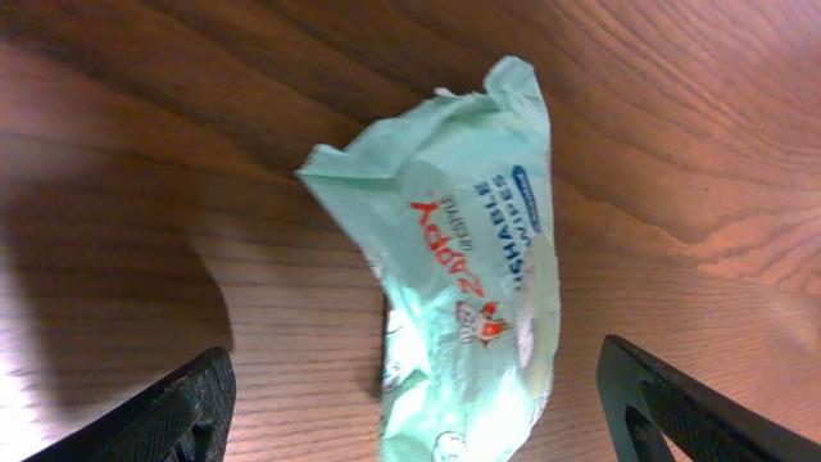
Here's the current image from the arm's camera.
Operator: Tell me the distance from the viewpoint to the teal wipes packet seen at column 431, row 190. Round it.
Robot: About 10 cm from the camera.
Operator: What horizontal-and-vertical displacement aligns the gripper with the teal wipes packet seen at column 431, row 190? Round it.
Robot: Adjust 1 cm to the right and 4 cm up.
